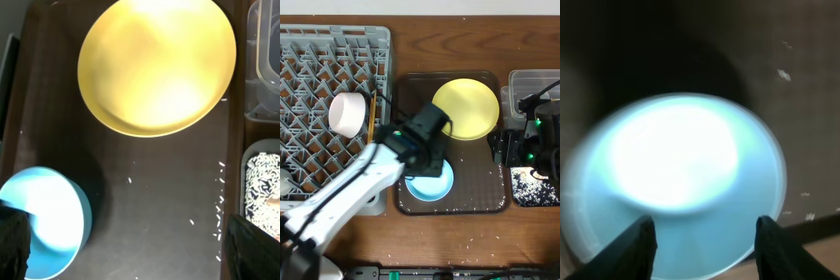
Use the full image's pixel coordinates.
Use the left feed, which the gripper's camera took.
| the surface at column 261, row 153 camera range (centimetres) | 28.2 |
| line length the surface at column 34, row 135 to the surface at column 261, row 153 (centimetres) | 27.8 |
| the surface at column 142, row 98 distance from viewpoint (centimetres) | 32.6 |
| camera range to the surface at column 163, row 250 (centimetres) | 29.3 |
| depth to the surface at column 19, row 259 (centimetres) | 8.4 |
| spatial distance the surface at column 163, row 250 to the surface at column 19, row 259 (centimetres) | 23.3 |
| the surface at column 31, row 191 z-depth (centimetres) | 31.5 |
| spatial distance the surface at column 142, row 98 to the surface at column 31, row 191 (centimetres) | 17.2 |
